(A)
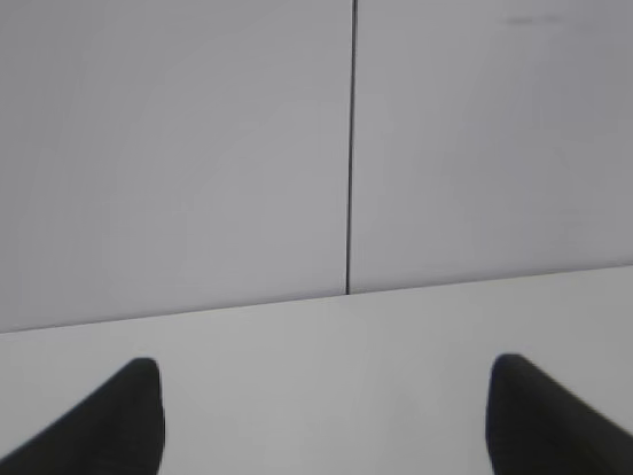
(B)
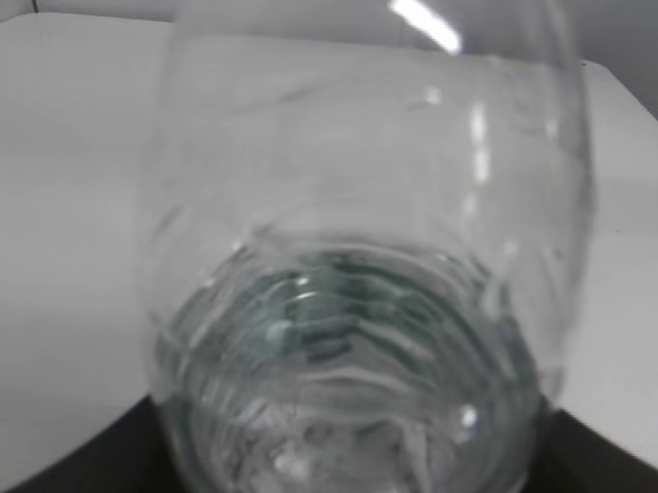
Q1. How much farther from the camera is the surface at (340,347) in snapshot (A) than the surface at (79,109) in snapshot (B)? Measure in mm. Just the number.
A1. 61

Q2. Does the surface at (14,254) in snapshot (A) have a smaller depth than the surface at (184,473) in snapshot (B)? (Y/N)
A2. N.

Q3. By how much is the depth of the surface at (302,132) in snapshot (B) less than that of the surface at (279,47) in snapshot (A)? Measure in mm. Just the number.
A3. 66

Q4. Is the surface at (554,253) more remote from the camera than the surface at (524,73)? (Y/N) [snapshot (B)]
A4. N.

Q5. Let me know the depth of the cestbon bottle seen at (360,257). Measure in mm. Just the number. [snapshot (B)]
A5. 231

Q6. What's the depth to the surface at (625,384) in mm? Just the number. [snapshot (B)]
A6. 190

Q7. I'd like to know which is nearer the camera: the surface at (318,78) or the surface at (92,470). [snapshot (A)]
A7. surface at (92,470)

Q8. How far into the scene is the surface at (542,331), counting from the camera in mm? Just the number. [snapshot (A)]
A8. 456

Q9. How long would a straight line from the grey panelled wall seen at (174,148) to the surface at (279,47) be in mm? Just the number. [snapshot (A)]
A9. 111

